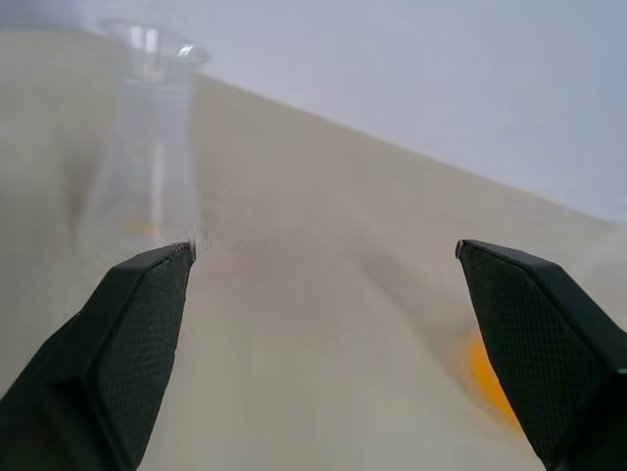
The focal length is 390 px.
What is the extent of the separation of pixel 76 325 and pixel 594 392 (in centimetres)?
8.1

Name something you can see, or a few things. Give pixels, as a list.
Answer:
- bottle [148,147]

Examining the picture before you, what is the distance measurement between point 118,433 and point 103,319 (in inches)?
0.73

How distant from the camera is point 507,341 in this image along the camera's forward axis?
0.257 ft

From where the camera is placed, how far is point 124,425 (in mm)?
64

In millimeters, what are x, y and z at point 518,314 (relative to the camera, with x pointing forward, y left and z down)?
(75, -41, 15)

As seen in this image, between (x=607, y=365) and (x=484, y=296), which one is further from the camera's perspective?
(x=484, y=296)

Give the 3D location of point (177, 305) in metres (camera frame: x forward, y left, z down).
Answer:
(0.091, 0.031, 0.017)

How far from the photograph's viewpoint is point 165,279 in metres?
0.083

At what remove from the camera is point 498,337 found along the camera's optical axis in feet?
0.270

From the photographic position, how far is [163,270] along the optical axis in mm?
82

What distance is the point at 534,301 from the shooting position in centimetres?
7.0

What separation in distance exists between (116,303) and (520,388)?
76mm

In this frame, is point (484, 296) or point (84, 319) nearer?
point (84, 319)

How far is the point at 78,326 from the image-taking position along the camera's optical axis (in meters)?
0.061

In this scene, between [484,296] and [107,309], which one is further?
[484,296]

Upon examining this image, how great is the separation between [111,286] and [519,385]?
0.079m

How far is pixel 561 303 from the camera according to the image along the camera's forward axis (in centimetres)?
6.6
